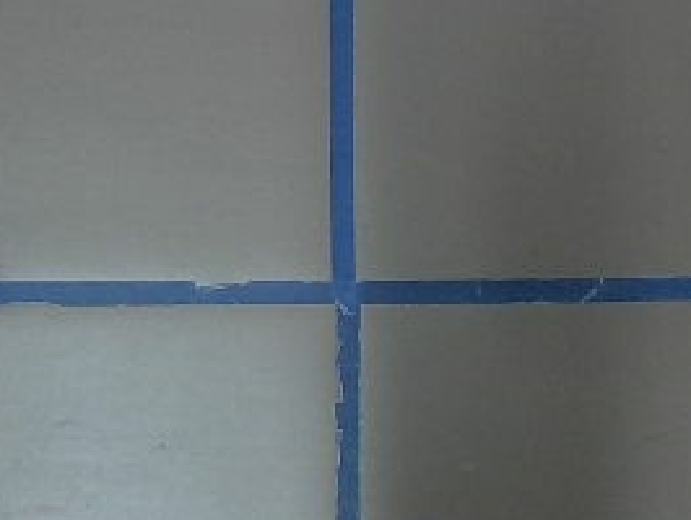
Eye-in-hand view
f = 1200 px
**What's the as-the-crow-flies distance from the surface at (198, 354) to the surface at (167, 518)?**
It comes to 71 millimetres.

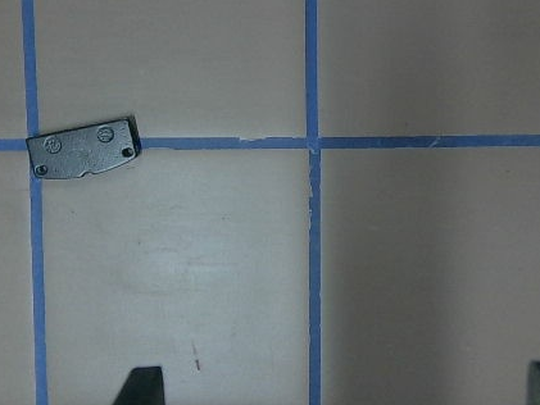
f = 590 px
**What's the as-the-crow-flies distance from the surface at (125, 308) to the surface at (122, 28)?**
It comes to 242 millimetres.

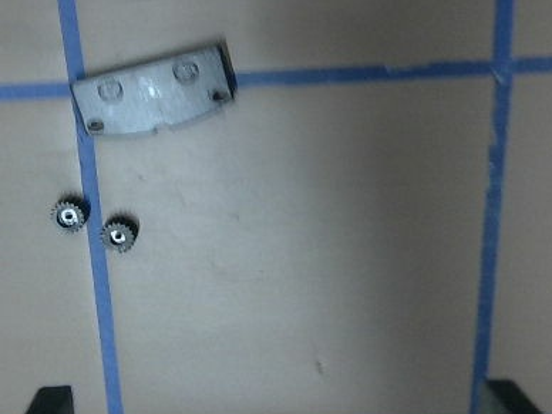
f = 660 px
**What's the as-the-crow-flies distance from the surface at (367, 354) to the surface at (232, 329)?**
It comes to 89 millimetres.

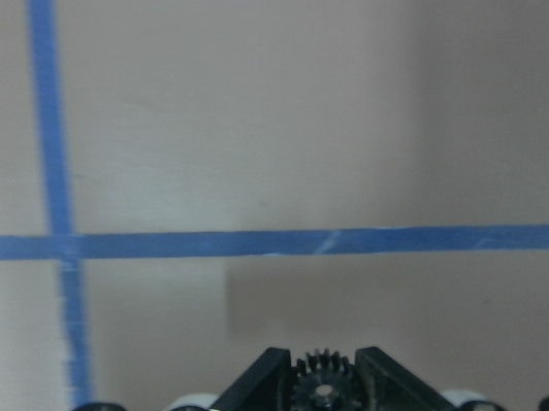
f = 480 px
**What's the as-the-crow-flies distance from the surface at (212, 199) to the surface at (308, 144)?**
It comes to 43 millimetres.

